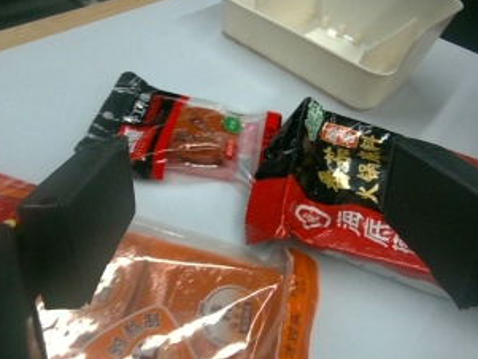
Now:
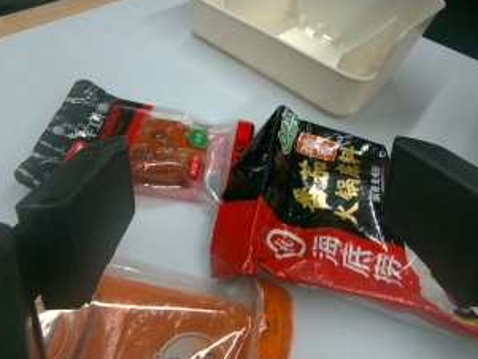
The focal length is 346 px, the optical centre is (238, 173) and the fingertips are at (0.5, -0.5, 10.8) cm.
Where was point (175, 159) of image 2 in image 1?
[212, 142]
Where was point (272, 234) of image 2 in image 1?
[300, 208]
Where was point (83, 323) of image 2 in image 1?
[138, 274]
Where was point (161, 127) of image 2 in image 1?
[198, 115]
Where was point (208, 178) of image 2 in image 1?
[241, 160]
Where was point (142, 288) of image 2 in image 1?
[185, 250]
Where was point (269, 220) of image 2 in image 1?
[297, 195]
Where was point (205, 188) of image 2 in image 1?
[240, 167]
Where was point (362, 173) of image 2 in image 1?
[382, 159]
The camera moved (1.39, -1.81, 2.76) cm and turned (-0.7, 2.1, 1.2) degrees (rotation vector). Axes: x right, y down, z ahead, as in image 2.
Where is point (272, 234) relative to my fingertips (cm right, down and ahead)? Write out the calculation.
Same point in image 1: (300, 208)
Lens distortion: small
Corrected for the turn = (300, 208) rotated by (0.7, -2.1, -1.2) degrees = (288, 202)
Shift in y = 202 − 234 = -32 px
Pixels from centre = 202 − 173 = 29 px
Depth = (focal length × move down − pixels from centre × move ahead) ÷ shift = (346 × (-1.81) − 29 × 2.76) ÷ (-32) = (-626.26 − 80.04) ÷ (-32) = -706.3 ÷ (-32) = 22.1 cm
Right of the camera = (x − centre x) × depth ÷ focal length = (272 − 238) × 22.1 ÷ 346 = 2.2 cm
Down from the camera = (y − centre y) × depth ÷ focal length = (234 − 173) × 22.1 ÷ 346 = 3.9 cm
Offset = (right, down, depth) − fingertips = (2.2, 3.9, 22.1) − (0.5, -0.5, 10.8) = (1.7, 4.4, 11.3) cm
If I closed now, would that point be between the fingertips? no
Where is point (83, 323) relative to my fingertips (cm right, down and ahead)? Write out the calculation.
Same point in image 1: (138, 274)
Lens distortion: small
Corrected for the turn = (138, 274) rotated by (0.7, -2.1, -1.2) degrees = (127, 273)
Shift in y = 273 − 323 = -50 px
Pixels from centre = 273 − 173 = 100 px
Depth = (focal length × move down − pixels from centre × move ahead) ÷ shift = (346 × (-1.81) − 100 × 2.76) ÷ (-50) = (-626.26 − 276) ÷ (-50) = -902.26 ÷ (-50) = 18.0 cm
Right of the camera = (x − centre x) × depth ÷ focal length = (83 − 238) × 18.0 ÷ 346 = -8.1 cm
Down from the camera = (y − centre y) × depth ÷ focal length = (323 − 173) × 18.0 ÷ 346 = 7.8 cm
Offset = (right, down, depth) − fingertips = (-8.1, 7.8, 18.0) − (0.5, -0.5, 10.8) = (-8.6, 8.3, 7.2) cm
If I closed now, would that point be between the fingertips? no
